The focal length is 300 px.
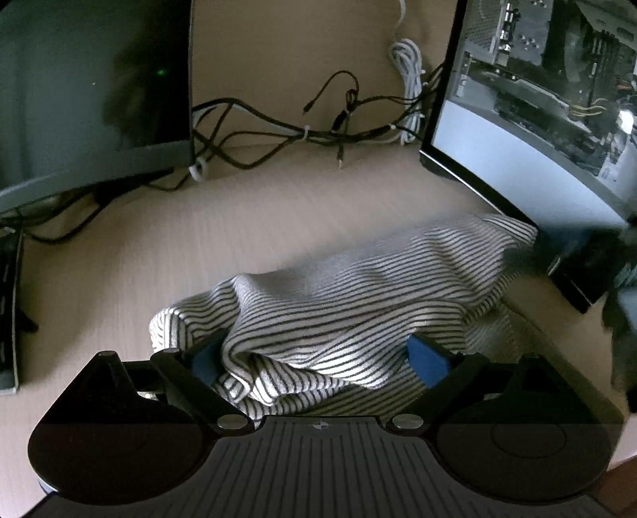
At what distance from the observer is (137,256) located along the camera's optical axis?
23.1cm

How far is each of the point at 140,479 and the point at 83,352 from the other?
7.18 inches

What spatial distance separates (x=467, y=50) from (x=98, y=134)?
466 mm

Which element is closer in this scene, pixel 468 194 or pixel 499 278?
pixel 499 278

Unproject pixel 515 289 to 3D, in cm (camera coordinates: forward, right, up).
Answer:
(26.5, 20.9, -2.8)

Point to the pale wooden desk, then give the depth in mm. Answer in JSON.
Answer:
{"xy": [159, 247], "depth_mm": 242}

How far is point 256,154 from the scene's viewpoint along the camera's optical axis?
38.1 cm

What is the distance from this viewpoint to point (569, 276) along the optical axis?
0.846ft

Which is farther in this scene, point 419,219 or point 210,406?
point 419,219

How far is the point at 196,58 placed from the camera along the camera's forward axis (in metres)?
0.285

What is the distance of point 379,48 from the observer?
0.363 metres

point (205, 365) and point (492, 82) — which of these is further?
point (492, 82)

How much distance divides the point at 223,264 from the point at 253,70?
0.878 feet

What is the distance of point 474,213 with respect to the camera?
14.53 inches

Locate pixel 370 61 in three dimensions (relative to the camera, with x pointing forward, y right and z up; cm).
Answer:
(37.5, 8.0, 30.9)

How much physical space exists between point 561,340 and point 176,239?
1.293 ft

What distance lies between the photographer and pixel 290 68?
342 millimetres

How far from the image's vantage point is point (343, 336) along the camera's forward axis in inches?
5.04
